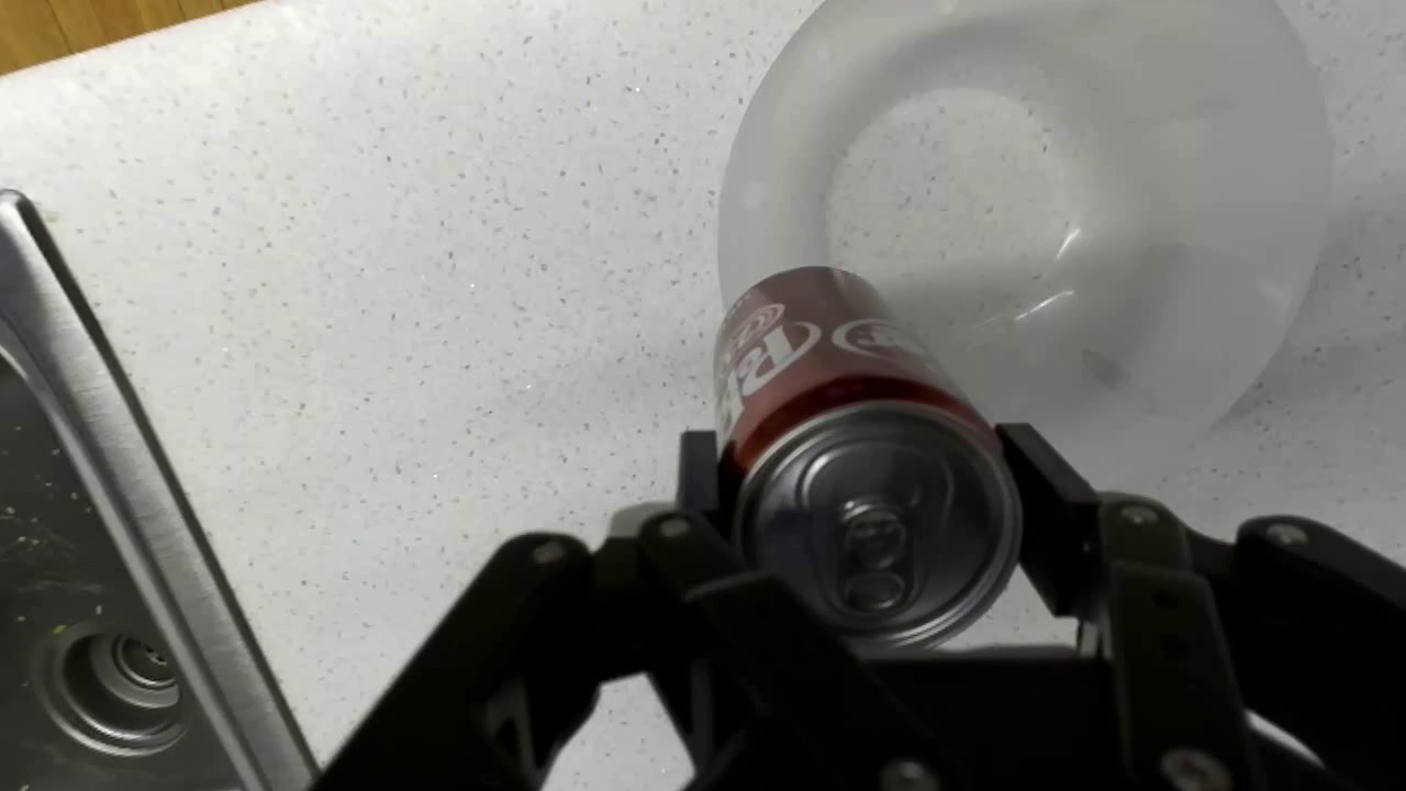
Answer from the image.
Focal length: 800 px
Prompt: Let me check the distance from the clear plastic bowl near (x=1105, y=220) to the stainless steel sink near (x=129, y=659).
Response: 73.5 cm.

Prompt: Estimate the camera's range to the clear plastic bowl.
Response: 33.9 cm.

